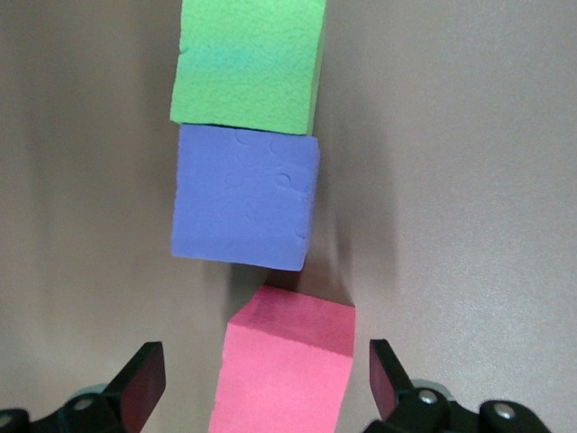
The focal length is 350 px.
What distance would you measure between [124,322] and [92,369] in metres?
0.050

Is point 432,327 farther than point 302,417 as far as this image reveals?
Yes

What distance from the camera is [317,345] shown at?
15.2 centimetres

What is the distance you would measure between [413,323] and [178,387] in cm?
16.3

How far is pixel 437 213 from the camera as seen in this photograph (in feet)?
0.629

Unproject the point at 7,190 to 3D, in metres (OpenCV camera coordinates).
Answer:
(-0.216, -0.021, 0.264)

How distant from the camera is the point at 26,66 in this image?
9.88 inches

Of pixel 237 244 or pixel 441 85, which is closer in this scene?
pixel 237 244

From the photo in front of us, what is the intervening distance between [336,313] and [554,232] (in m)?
0.120

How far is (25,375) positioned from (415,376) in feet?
0.964

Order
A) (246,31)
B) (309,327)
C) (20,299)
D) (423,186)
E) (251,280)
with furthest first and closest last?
1. (20,299)
2. (251,280)
3. (423,186)
4. (309,327)
5. (246,31)

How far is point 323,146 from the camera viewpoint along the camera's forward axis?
0.669 feet

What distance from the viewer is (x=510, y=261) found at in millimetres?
185

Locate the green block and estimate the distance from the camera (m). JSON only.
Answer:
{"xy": [249, 62], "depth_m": 0.145}

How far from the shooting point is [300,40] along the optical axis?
0.461 feet

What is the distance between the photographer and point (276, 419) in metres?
0.156

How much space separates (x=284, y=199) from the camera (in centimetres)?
14.8

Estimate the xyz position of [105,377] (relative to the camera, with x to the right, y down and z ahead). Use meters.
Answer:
(-0.137, 0.118, 0.256)
